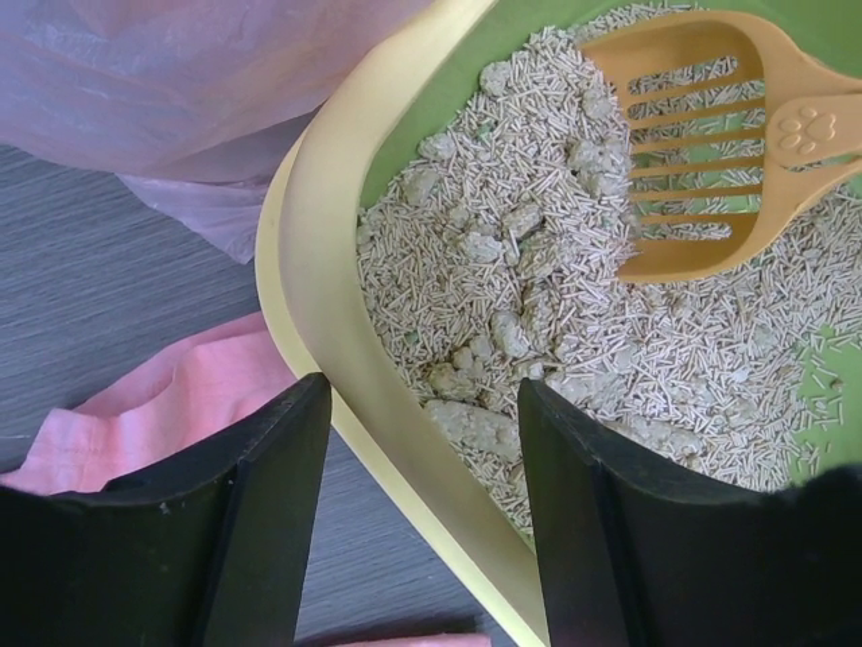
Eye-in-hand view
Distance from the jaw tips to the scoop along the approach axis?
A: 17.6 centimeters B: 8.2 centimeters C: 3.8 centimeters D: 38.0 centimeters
B
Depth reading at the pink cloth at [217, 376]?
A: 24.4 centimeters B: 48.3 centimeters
A
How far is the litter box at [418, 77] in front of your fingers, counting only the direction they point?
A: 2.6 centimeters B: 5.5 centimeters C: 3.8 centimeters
C
